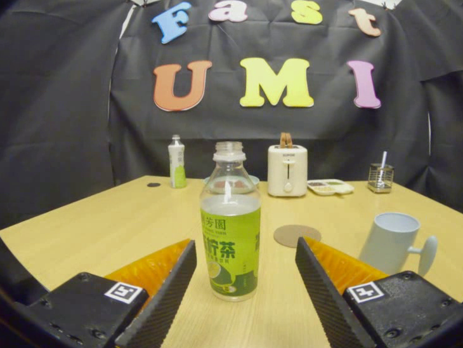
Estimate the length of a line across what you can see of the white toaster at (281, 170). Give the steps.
Actual size ≈ 12.2 cm
Endpoints: (267, 170), (307, 170)
Size in pixels = 307 - 267 = 40 px
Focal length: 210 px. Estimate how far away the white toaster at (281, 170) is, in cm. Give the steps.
Distance = focal length * actual size / size in pixels = 210 * 12.2 / 40 = 64.0 cm
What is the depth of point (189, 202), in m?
0.558
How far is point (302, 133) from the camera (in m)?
0.898
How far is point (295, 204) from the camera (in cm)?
54.7
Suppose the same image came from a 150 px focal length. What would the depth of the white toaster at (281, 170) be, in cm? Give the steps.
Distance = focal length * actual size / size in pixels = 150 * 12.2 / 40 = 45.8 cm
